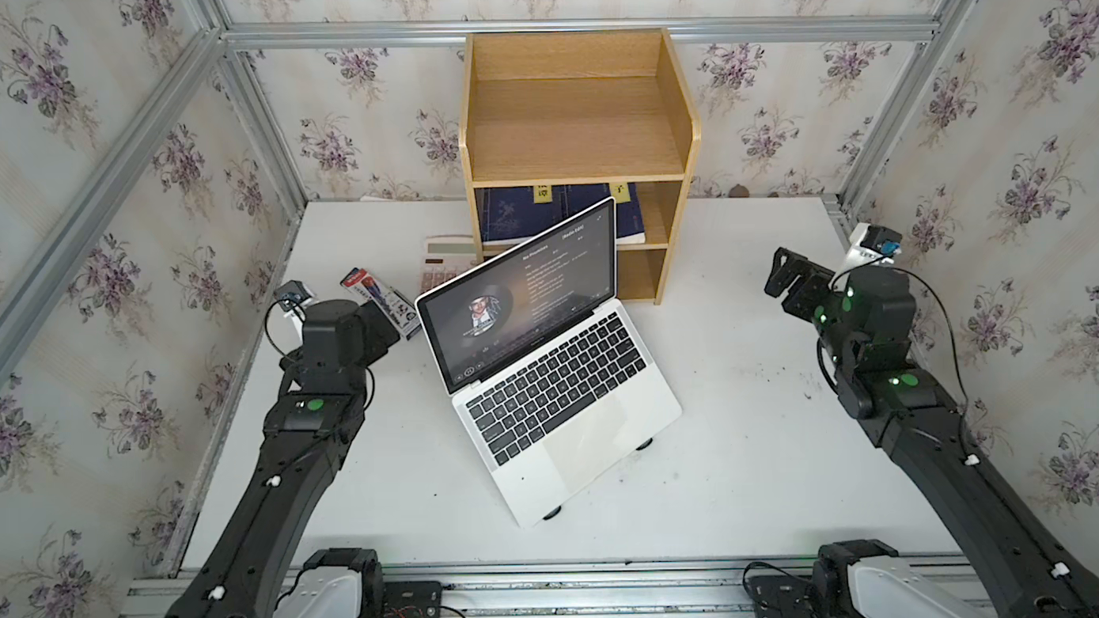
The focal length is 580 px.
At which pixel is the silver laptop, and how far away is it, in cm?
(535, 346), 86.4 cm
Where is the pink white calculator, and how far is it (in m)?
(443, 256), 1.098 m
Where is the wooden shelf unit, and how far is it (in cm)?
(614, 110), 91.5 cm
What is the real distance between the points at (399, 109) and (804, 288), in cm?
79.4
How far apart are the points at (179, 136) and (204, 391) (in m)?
0.408
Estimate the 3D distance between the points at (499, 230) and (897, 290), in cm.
56.5
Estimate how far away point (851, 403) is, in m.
0.586
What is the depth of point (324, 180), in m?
1.234
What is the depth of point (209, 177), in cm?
96.5
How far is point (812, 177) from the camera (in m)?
1.253
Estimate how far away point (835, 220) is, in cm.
122.4
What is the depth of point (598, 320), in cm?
90.5
